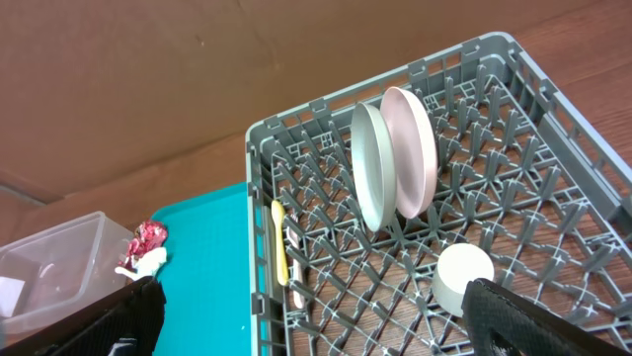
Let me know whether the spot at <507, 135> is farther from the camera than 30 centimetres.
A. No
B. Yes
B.
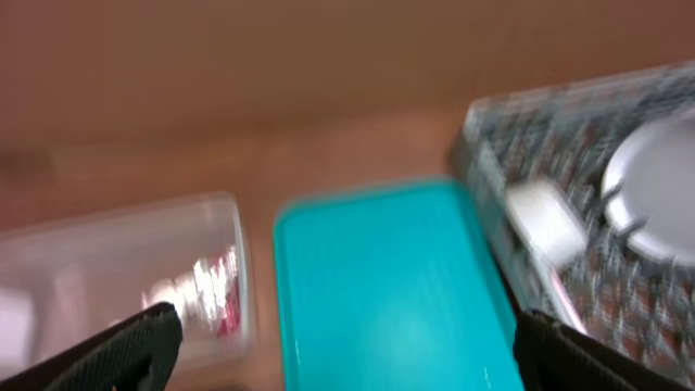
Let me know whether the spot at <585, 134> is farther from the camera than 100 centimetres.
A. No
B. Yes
A.
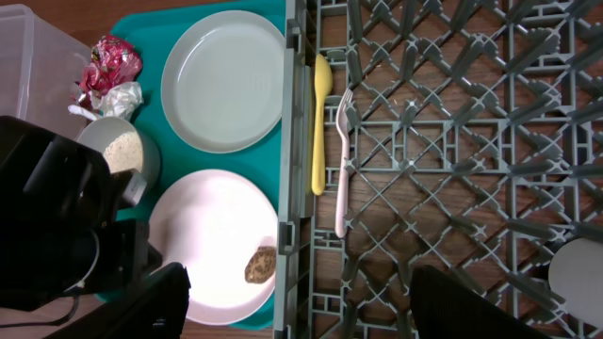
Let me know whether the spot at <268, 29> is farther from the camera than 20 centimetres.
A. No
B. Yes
B.
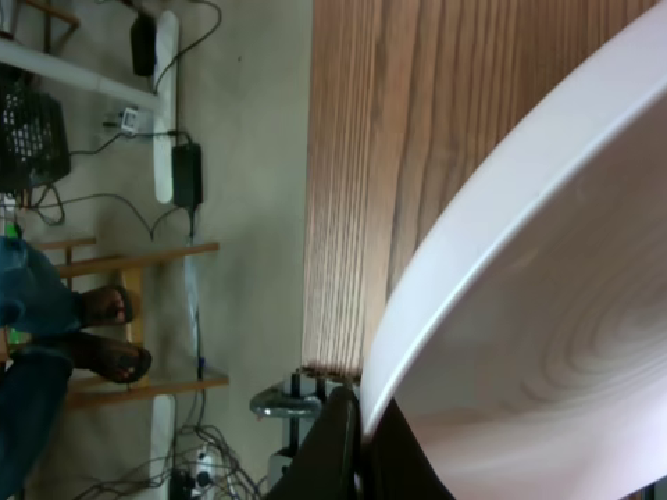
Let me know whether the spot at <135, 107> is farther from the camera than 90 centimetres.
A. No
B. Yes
B.
